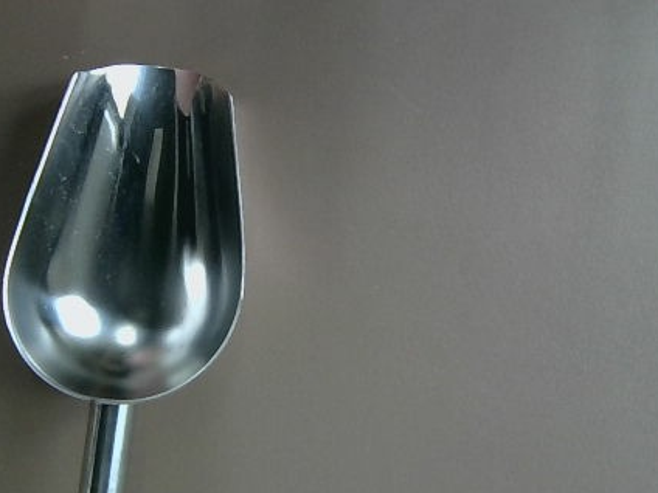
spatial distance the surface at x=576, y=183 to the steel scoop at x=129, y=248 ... 207 mm
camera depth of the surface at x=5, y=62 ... 326 mm
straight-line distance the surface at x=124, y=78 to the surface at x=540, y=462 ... 264 mm
